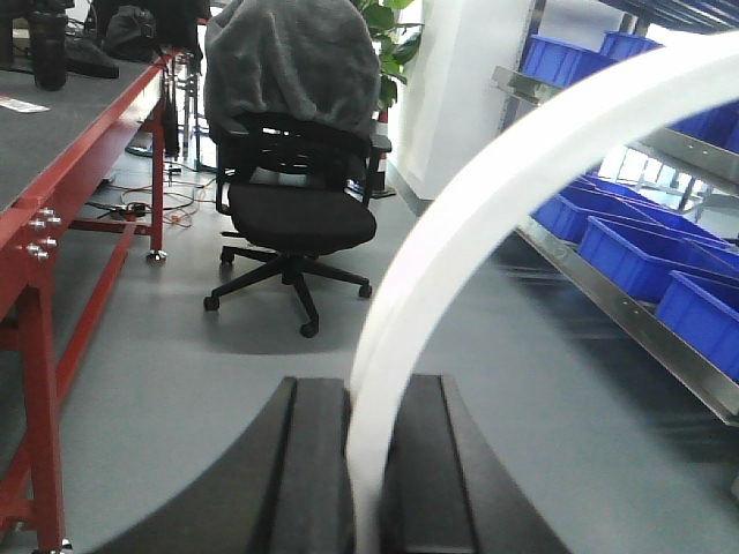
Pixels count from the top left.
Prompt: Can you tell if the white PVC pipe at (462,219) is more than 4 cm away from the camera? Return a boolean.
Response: True

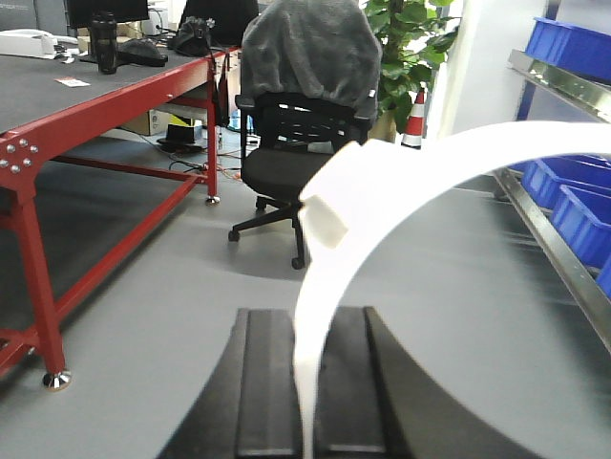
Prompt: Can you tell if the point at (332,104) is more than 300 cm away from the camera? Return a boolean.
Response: False

